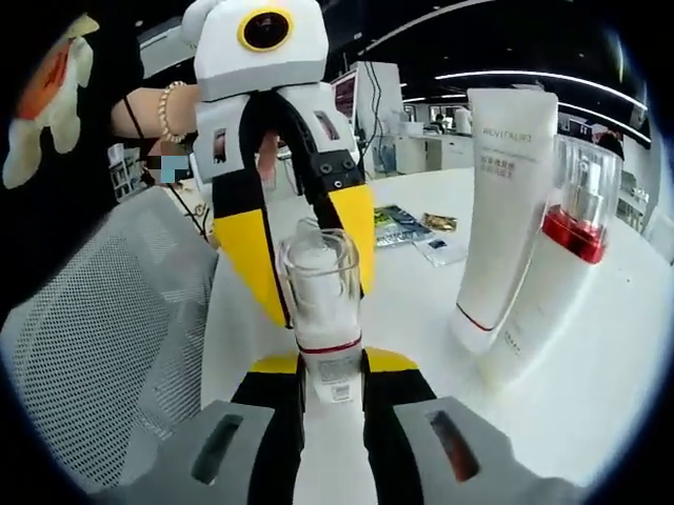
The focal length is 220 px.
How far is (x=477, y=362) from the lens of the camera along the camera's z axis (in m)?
0.136

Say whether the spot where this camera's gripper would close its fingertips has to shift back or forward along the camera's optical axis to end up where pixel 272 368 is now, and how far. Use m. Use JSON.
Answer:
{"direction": "back", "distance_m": 0.043}

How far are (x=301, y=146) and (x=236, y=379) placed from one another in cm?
18.5

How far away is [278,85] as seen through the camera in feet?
0.340

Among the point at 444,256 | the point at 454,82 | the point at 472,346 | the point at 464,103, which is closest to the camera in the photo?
the point at 472,346

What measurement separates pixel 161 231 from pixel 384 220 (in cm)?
37.0

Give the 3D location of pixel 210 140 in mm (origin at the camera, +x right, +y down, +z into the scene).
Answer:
(-65, -59, 93)

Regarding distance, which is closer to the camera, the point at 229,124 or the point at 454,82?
the point at 229,124

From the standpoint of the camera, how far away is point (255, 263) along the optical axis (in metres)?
0.084

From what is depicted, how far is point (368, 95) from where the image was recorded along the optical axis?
3585mm

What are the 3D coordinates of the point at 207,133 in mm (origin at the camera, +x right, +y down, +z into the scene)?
(-68, -65, 93)

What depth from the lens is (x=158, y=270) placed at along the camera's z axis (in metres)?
0.225

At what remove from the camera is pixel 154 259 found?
0.745ft

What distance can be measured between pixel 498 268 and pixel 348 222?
0.320 ft

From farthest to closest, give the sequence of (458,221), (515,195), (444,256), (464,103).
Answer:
(464,103)
(458,221)
(444,256)
(515,195)

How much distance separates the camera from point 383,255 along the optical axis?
11.54 inches

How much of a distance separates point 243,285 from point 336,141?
0.754 feet

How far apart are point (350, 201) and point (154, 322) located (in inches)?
9.56

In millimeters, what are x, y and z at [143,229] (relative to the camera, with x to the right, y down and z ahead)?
(-270, -32, 228)

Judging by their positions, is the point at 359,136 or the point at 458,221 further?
the point at 359,136

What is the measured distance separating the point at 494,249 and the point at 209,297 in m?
0.325

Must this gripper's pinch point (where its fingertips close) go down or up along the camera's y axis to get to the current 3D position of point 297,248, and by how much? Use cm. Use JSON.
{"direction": "up", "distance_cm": 5.7}

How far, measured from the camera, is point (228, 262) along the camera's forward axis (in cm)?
33.4

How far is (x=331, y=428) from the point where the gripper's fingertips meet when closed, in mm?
67

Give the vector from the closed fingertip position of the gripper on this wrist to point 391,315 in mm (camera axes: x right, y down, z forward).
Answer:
(43, 4, 74)

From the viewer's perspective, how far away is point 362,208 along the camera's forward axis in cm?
10.0

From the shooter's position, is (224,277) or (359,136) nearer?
(224,277)
